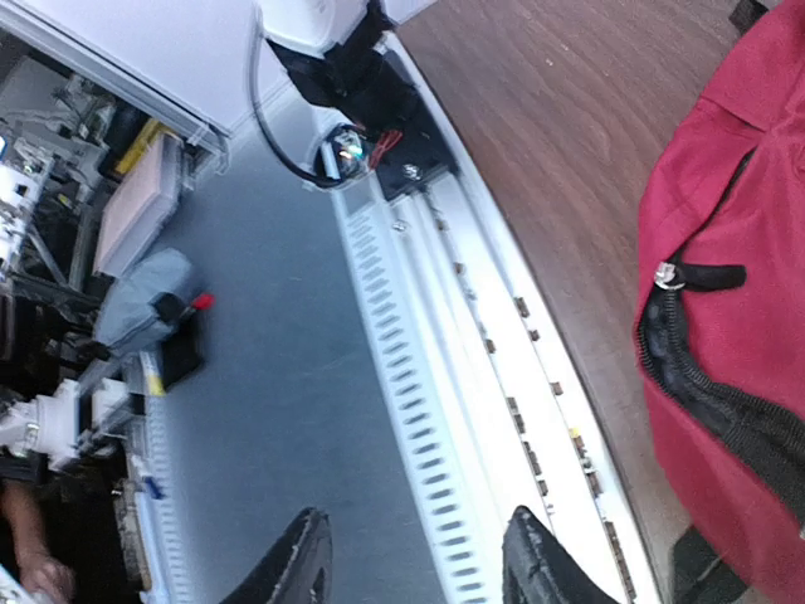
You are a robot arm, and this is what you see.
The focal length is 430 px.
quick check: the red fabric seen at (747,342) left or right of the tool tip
Right.
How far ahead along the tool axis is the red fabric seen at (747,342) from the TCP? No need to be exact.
About 0.06 meters.
